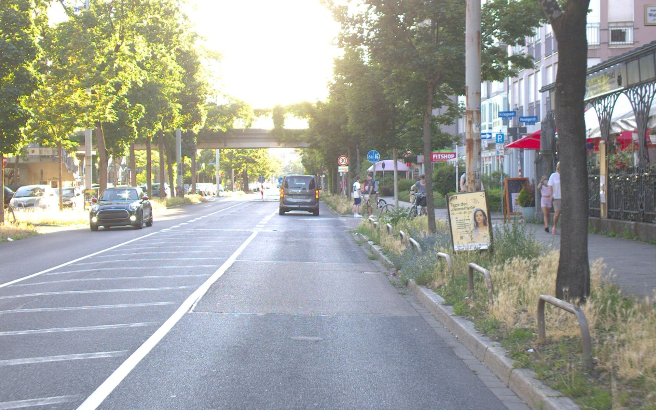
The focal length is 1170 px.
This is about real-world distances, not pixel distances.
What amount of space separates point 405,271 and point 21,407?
12.6m

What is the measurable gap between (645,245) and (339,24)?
7.86 m

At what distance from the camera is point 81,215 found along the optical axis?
151 feet

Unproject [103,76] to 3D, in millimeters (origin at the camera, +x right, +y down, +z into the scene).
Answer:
(-10505, -5817, 55257)

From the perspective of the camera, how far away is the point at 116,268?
20089 millimetres

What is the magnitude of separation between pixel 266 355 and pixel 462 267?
20.3 ft

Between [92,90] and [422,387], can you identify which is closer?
[422,387]

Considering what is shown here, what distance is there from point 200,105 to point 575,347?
63.7m

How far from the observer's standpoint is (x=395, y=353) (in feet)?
35.9

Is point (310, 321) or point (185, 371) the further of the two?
point (310, 321)

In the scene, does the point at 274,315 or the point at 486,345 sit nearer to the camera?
the point at 486,345

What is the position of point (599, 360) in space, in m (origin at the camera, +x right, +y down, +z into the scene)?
(2.02, 1.17, 8.64)

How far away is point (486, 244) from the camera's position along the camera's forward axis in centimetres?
1726

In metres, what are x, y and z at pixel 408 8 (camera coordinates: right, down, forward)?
(1.70, -3.93, 24.05)

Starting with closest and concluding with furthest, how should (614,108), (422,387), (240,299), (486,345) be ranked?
1. (422,387)
2. (486,345)
3. (240,299)
4. (614,108)

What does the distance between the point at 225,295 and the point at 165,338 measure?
4577 millimetres

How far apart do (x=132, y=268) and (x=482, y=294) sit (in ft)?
26.1

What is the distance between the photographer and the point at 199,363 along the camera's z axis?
1005 centimetres

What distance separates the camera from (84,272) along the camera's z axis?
64.8 ft

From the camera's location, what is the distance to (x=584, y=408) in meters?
7.48

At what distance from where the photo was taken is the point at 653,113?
22.9 m

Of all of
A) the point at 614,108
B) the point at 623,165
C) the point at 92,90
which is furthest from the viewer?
the point at 92,90

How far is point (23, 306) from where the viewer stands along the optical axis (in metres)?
14.1
